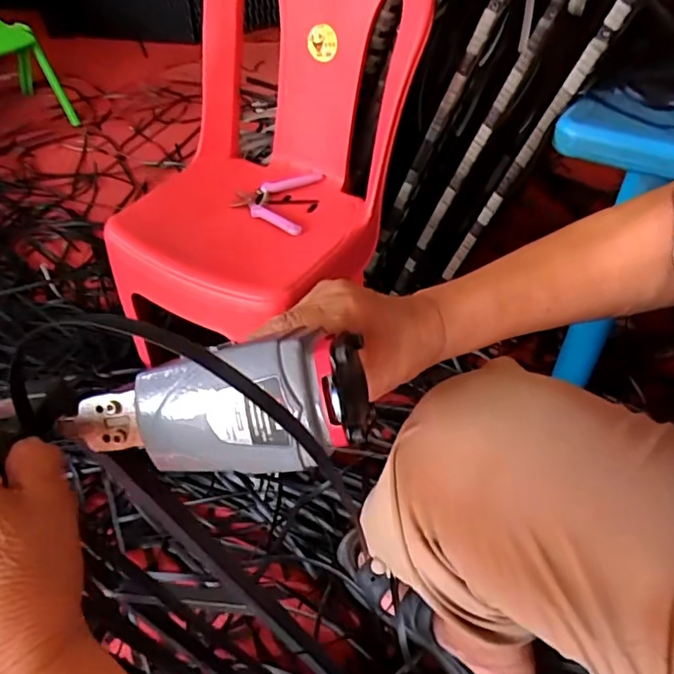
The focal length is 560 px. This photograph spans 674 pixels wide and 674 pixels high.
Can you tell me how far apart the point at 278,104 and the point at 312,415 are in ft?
2.606

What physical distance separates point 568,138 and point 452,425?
18.07 inches

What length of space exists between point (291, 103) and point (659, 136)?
53.4 centimetres

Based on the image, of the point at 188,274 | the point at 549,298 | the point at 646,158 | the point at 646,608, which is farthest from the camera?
the point at 188,274

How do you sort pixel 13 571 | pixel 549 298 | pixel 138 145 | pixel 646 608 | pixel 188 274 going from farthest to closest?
pixel 138 145, pixel 188 274, pixel 549 298, pixel 646 608, pixel 13 571

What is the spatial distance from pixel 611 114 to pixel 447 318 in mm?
453

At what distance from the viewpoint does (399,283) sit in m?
1.063

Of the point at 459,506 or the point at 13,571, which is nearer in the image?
the point at 13,571

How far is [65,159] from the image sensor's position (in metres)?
1.591

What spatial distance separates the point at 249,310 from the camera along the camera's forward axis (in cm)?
67.8

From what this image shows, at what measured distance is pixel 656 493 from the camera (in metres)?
0.316

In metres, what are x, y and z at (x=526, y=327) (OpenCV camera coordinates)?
(0.131, -0.007, 0.385)

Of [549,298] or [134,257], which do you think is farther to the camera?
[134,257]

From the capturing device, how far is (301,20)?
2.682 feet

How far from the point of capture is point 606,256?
374mm

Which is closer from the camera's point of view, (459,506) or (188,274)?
(459,506)

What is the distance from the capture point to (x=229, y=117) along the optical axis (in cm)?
90.4

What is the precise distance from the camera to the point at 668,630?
0.316 meters

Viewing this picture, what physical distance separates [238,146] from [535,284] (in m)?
0.695

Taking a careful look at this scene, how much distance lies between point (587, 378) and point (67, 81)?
1.978 metres

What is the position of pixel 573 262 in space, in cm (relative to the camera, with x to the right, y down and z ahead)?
(16.1, -5.1, 37.9)

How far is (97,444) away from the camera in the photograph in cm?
29.6

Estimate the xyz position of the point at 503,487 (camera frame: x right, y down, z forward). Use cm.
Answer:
(9.4, 8.5, 31.7)
